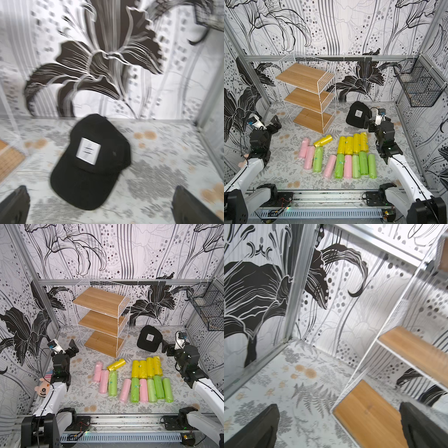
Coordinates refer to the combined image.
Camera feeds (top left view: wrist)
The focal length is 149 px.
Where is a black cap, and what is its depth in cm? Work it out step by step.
Pixel: (92, 160)
Edge pixels: (67, 147), (116, 180)
Apparent span = sqrt((116 - 67)**2 + (180 - 147)**2) = 59 px
Physical span ~ 14.8 cm
Depth = focal length * physical span / apparent span = 149 * 14.8 / 59 = 37.4 cm
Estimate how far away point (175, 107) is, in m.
0.540
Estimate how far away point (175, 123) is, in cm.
52.8
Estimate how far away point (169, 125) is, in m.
0.520
